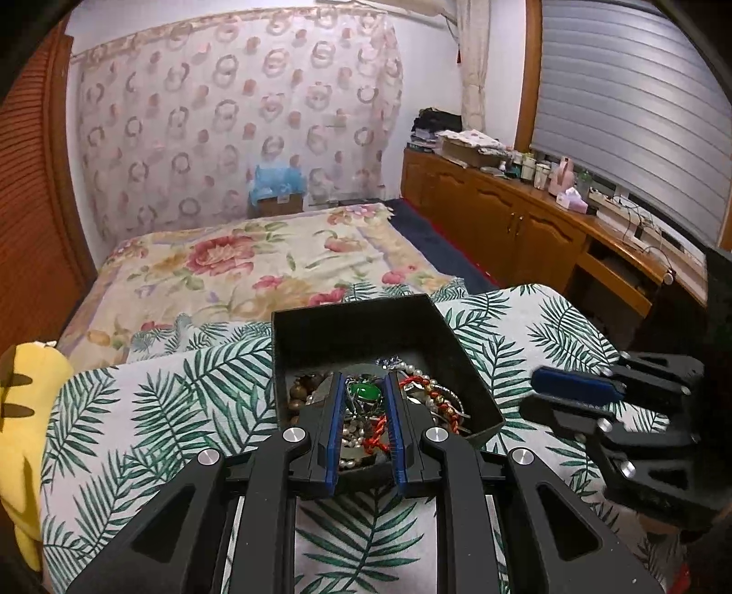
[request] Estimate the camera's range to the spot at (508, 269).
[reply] About 136.4 centimetres.
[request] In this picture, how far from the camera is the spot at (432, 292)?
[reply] About 81.7 centimetres.
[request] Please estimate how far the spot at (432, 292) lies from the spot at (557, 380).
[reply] About 70.0 centimetres.
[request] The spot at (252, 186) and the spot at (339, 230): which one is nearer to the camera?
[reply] The spot at (339, 230).
